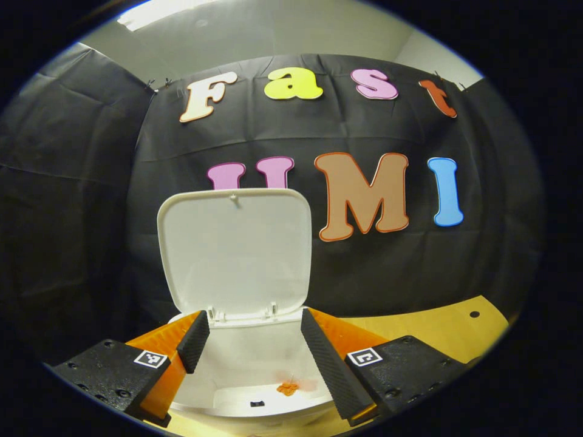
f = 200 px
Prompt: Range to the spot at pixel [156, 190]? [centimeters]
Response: Estimated at 63.1 cm.

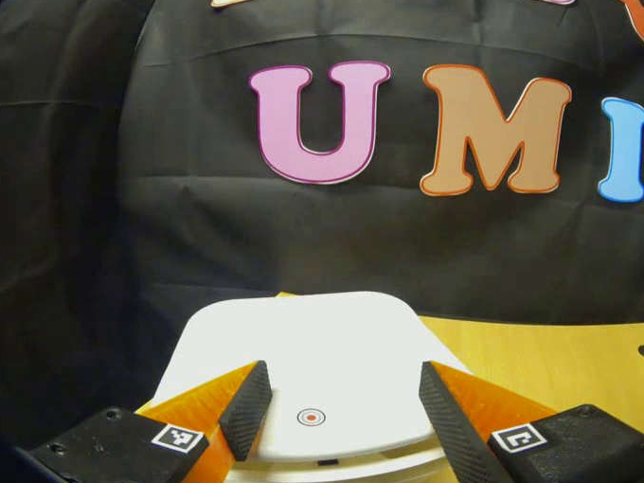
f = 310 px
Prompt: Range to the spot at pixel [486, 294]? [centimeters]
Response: Estimated at 63.8 cm.

